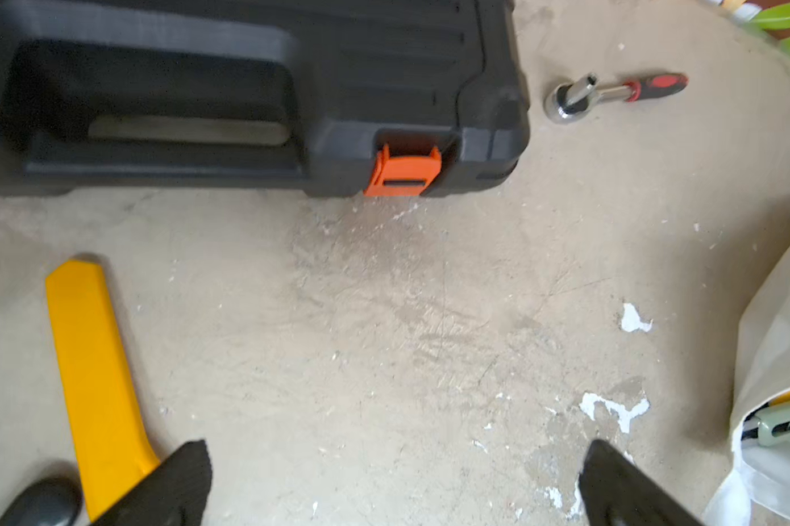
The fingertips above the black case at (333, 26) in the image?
no
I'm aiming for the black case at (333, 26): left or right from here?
left
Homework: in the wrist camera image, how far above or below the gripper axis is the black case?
up by 94 millimeters
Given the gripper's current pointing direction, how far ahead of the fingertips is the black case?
143 millimeters
